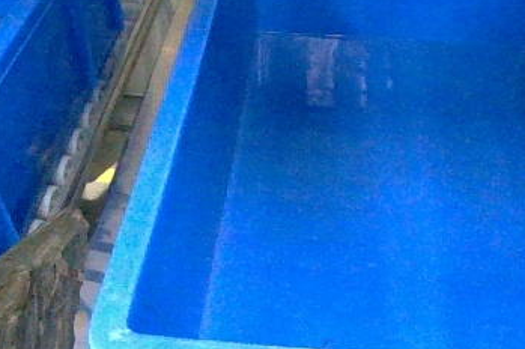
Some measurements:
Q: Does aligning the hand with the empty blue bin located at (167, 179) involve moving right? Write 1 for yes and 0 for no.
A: 0
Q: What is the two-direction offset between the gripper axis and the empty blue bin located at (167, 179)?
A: 6.6 cm left, then 13.7 cm down
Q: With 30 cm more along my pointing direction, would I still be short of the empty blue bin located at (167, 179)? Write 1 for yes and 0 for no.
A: 0
